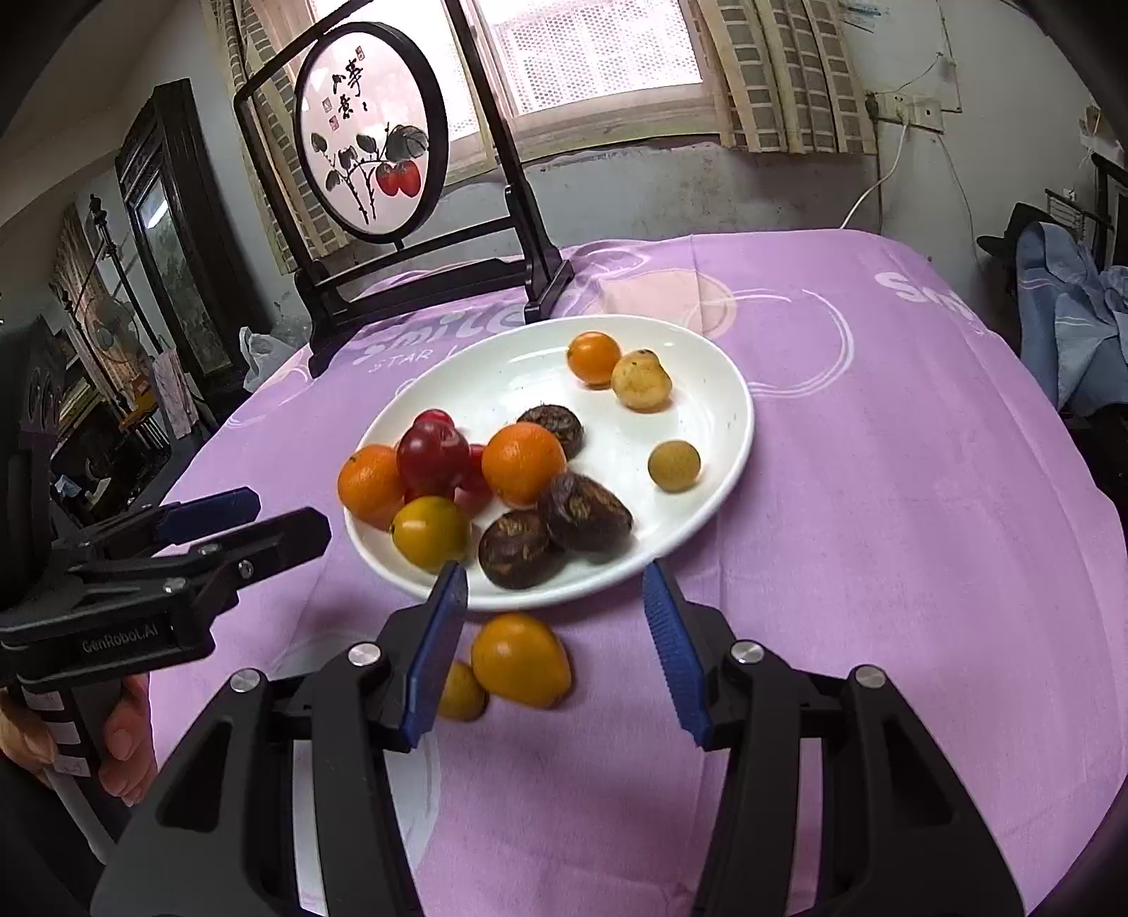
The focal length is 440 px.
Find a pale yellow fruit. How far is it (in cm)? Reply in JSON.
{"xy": [464, 698], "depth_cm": 15.7}
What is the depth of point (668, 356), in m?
0.297
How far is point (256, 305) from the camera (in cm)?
131.8
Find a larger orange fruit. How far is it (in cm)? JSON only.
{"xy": [370, 488], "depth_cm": 22.2}
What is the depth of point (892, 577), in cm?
14.7
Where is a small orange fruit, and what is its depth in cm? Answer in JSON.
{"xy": [522, 456], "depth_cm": 21.7}
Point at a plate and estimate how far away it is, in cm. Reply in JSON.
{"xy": [515, 370], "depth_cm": 34.7}
